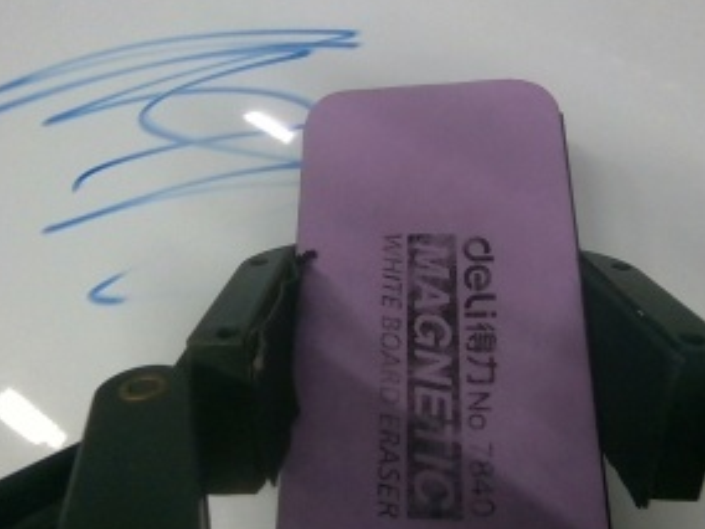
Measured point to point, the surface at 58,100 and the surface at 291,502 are 13.3 centimetres apart.
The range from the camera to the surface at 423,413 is 8.1 centimetres.
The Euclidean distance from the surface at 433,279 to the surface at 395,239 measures 0.9 centimetres.
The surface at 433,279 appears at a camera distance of 8.6 centimetres.
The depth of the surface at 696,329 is 6.7 centimetres.
